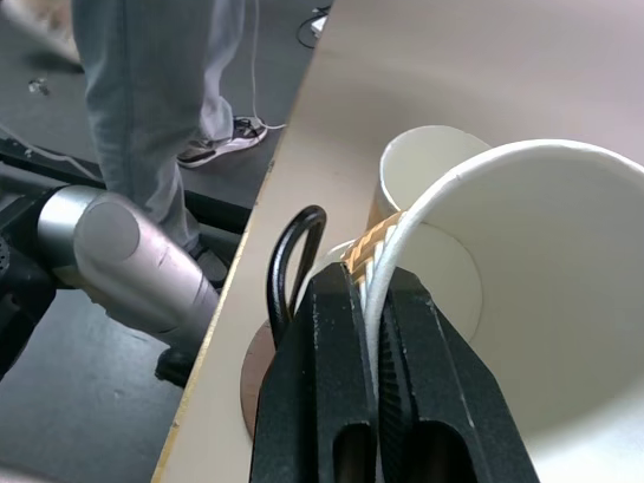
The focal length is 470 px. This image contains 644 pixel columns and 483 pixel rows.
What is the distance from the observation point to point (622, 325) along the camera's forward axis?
112mm

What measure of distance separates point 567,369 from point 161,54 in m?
0.70

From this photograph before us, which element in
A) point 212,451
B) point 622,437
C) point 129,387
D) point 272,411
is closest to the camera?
point 272,411

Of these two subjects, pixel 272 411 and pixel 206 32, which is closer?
pixel 272 411

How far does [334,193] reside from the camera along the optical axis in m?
0.32

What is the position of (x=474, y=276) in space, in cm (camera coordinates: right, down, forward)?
(4.7, 1.1, 14.7)

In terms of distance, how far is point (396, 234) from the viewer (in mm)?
77

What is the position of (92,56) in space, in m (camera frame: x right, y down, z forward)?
(-0.334, -0.270, 0.657)

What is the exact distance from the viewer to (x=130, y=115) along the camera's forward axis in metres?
0.75

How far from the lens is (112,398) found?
975mm

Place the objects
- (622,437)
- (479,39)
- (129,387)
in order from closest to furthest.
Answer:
(622,437) → (479,39) → (129,387)

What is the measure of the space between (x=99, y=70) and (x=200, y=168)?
595mm

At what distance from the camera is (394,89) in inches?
15.32

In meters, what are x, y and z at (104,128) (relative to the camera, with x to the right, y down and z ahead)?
(-0.370, -0.193, 0.775)

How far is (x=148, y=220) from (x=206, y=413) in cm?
25.0

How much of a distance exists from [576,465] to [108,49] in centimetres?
71.4

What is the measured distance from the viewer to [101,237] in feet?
1.29

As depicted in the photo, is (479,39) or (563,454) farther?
(479,39)

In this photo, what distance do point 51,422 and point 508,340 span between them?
105.0 centimetres

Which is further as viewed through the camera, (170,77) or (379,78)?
(170,77)

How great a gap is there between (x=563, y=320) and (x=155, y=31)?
26.14 inches

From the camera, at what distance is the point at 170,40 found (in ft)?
2.16

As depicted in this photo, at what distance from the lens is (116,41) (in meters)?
0.62
